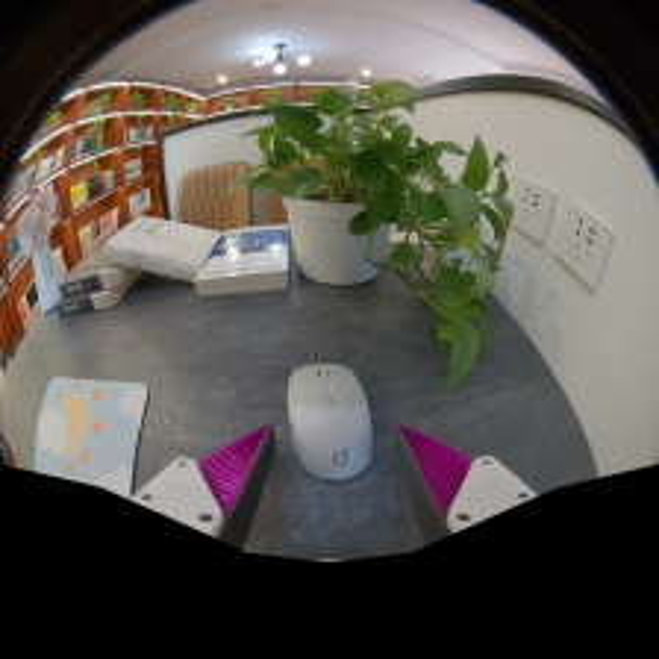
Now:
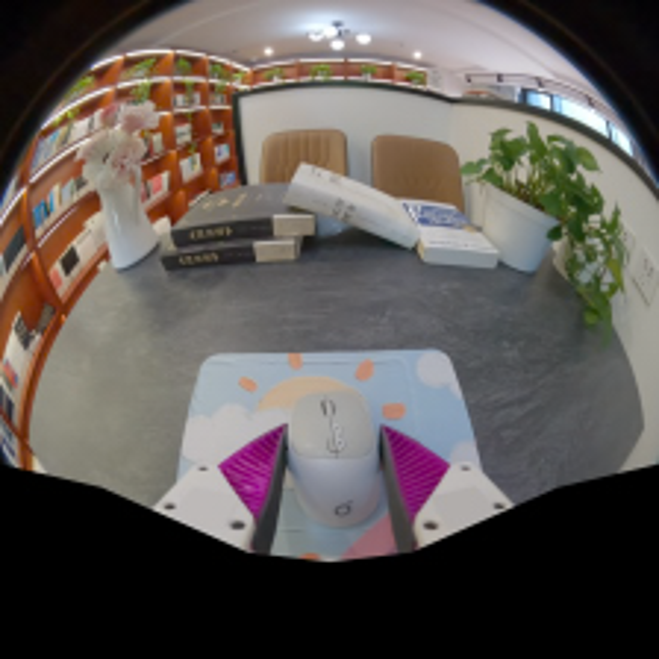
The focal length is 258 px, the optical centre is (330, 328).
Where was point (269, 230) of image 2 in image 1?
[99, 284]
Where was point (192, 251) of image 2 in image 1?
[68, 302]
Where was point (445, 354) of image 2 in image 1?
[146, 388]
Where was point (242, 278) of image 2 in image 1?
[83, 323]
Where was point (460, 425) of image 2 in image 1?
[127, 451]
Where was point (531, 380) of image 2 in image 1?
[231, 429]
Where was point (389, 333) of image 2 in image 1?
[124, 368]
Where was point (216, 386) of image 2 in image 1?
[50, 396]
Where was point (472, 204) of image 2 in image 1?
hidden
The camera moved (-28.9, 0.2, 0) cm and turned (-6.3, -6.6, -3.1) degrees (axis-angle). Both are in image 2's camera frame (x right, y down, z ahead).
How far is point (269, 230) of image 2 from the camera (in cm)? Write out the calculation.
In image 1: (99, 284)
Lens distortion: too large to triangulate
Depth: about 34.6 cm
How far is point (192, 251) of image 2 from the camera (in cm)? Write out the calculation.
In image 1: (68, 302)
Lens distortion: too large to triangulate
Depth: about 34.8 cm
